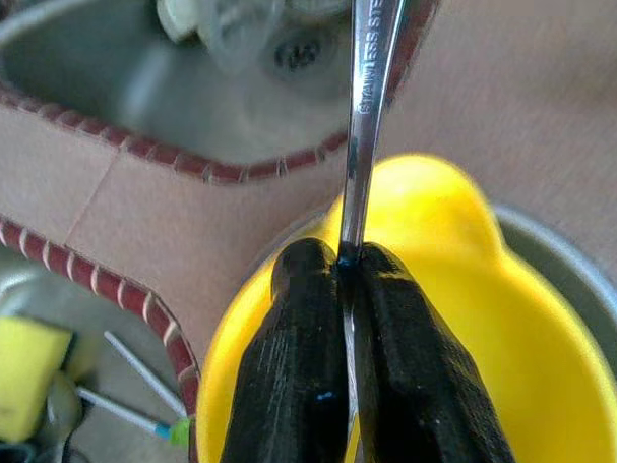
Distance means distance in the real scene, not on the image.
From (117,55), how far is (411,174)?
0.39m

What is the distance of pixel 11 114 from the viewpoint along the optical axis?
0.879ft

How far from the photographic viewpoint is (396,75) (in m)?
0.20

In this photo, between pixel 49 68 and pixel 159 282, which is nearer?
pixel 159 282

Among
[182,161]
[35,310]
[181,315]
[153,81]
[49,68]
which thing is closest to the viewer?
[181,315]

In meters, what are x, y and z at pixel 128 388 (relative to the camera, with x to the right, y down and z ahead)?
(-0.156, 0.136, 0.356)

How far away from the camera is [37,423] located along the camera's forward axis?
361mm

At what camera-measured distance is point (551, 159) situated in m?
0.17

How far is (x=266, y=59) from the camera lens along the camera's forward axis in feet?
1.41

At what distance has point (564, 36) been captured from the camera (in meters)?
0.19

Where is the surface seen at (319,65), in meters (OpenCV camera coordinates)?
(0.012, -0.169, 0.415)

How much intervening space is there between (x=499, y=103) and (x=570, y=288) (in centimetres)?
8.8

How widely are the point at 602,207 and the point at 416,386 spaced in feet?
0.49

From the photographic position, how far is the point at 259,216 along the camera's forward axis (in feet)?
0.65

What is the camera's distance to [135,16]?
407 millimetres

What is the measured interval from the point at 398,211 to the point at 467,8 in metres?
0.14

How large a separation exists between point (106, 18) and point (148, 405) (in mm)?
350

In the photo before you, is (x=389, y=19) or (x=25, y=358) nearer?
(x=389, y=19)

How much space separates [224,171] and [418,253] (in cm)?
12.1

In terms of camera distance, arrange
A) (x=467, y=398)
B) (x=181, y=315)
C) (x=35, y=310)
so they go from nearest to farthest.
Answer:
1. (x=467, y=398)
2. (x=181, y=315)
3. (x=35, y=310)

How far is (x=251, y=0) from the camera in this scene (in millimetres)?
392

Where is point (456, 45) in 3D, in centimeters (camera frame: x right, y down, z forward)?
(7.3, -9.2, 20.0)
